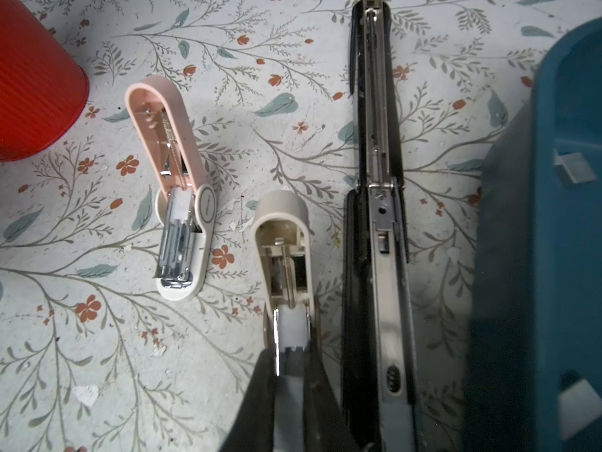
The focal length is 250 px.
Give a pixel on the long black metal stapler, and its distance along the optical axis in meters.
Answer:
(380, 235), 0.128 meters

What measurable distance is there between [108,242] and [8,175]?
4.54 inches

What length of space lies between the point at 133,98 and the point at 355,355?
15.6cm

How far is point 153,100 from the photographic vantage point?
0.378 feet

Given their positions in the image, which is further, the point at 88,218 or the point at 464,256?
the point at 88,218

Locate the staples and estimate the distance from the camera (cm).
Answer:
(573,168), 15.0 cm

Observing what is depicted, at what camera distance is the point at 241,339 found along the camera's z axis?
0.465 feet

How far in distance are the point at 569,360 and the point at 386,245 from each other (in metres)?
0.098

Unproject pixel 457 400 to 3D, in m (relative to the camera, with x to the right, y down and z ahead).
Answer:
(0.075, 0.078, 0.127)

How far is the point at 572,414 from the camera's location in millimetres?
117

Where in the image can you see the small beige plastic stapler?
(283, 242)

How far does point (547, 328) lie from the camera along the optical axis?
75mm

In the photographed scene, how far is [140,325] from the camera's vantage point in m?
0.148

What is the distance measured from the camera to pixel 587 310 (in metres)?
0.132

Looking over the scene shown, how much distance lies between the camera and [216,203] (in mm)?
165

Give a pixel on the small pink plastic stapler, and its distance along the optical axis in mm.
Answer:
[177,195], 147 mm

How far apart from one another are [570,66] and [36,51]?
0.322 meters

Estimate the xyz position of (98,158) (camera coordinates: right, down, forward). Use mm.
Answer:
(-158, -49, 189)

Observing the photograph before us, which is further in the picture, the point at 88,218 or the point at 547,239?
the point at 88,218

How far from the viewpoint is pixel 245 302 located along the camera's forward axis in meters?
0.148

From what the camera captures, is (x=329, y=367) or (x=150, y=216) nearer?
(x=329, y=367)
